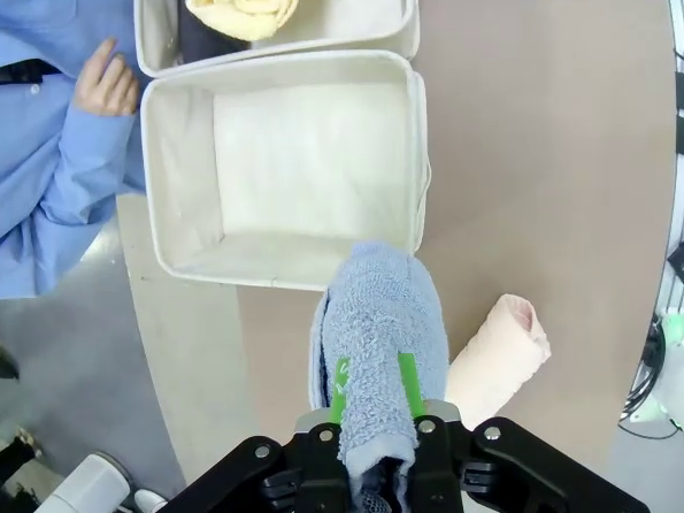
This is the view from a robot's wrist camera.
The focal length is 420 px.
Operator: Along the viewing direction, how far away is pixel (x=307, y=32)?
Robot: 455 mm.
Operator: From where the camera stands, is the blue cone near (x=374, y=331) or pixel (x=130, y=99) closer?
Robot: The blue cone near (x=374, y=331).
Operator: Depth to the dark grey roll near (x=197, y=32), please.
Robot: 409 mm.
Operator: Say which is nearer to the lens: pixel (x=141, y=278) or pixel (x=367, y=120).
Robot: Pixel (x=367, y=120).
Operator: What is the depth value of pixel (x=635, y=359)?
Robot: 480 mm.
